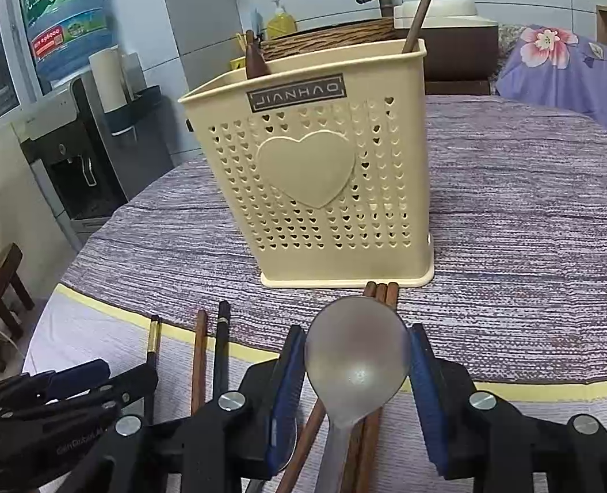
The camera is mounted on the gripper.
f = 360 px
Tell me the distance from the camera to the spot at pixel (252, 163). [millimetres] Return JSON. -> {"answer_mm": 204}
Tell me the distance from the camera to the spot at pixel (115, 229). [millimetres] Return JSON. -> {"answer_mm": 450}
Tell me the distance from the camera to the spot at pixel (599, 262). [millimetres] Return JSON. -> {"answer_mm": 191}
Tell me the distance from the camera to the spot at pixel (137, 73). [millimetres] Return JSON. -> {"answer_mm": 909}
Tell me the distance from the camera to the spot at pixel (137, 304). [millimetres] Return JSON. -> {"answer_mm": 302}
